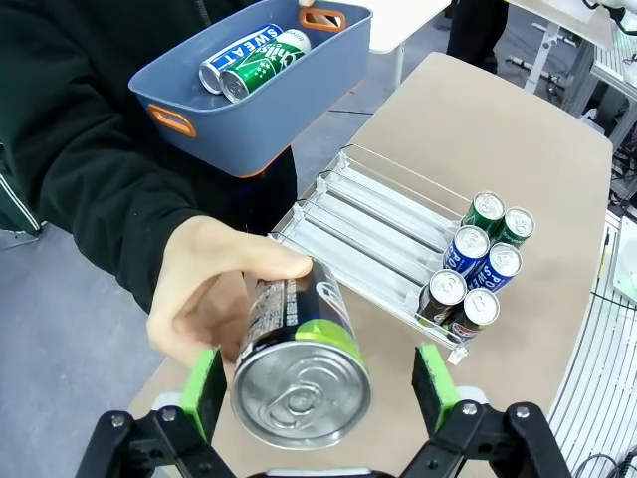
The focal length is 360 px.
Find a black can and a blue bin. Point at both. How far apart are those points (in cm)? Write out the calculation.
Black can: pixel (445, 291), depth: about 45.4 cm
Blue bin: pixel (240, 136), depth: about 33.4 cm
Offset across the image: about 29.7 cm
Depth offset = 45.4 - 33.4 = 12.0 cm
Total distance = sqrt(offset across the image^2 + depth offset^2) = sqrt(29.7^2 + 12.0^2) = 32.0 cm
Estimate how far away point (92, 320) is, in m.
1.49
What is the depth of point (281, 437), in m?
0.16
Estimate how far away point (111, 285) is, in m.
1.57
